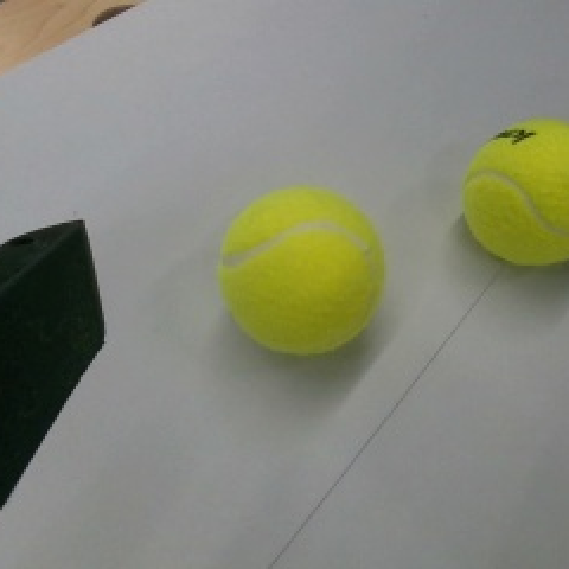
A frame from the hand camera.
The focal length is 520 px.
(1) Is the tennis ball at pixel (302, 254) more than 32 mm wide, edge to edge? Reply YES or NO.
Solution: YES.
